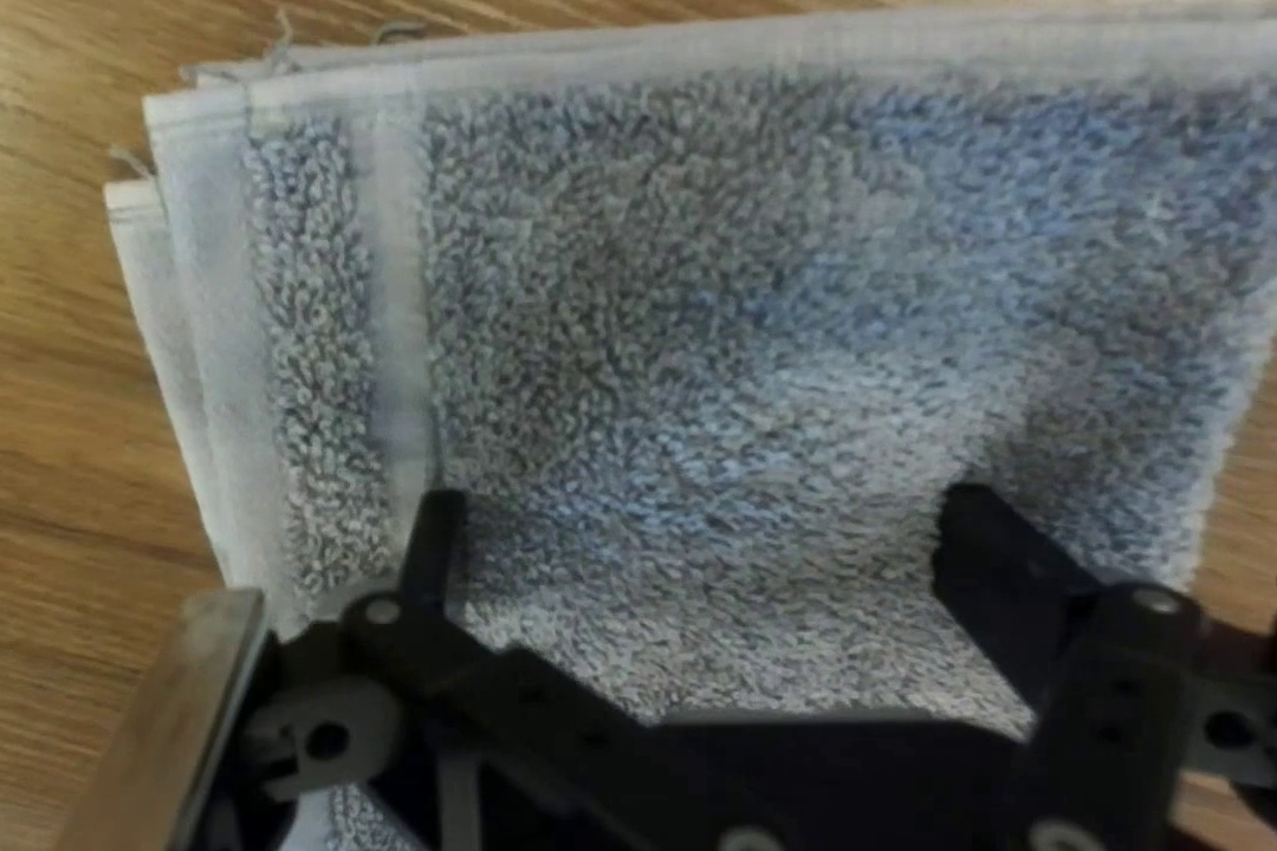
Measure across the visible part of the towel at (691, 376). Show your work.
Real size: about 18.4 cm
Endpoints: (200, 384), (1260, 367)
Apparent size = sqrt((1260 - 200)^2 + (384 - 367)^2) = 1060 px
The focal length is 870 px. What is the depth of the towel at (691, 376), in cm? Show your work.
Distance from the camera = focal length * real size / apparent size = 870 * 18.4 / 1060 = 15.1 cm
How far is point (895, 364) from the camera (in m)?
0.151
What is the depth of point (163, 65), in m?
0.152
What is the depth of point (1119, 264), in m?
0.143
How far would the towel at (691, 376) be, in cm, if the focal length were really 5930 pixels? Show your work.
Distance from the camera = focal length * real size / apparent size = 5930 * 18.4 / 1060 = 102.9 cm
